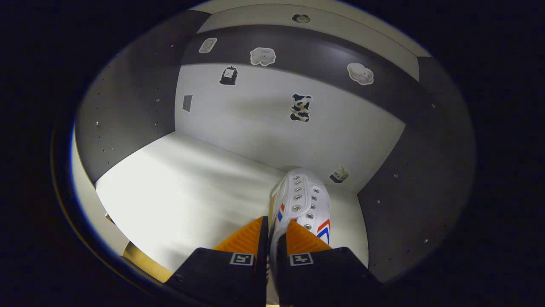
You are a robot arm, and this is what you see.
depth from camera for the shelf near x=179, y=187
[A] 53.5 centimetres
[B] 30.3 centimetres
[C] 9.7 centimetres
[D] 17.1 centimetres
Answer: D
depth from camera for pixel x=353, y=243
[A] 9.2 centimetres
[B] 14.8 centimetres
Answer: B
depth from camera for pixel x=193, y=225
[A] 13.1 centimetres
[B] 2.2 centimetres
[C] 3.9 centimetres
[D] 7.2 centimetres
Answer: A
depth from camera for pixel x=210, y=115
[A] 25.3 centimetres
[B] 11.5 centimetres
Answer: A
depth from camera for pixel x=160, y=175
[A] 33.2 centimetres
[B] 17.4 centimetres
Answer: B
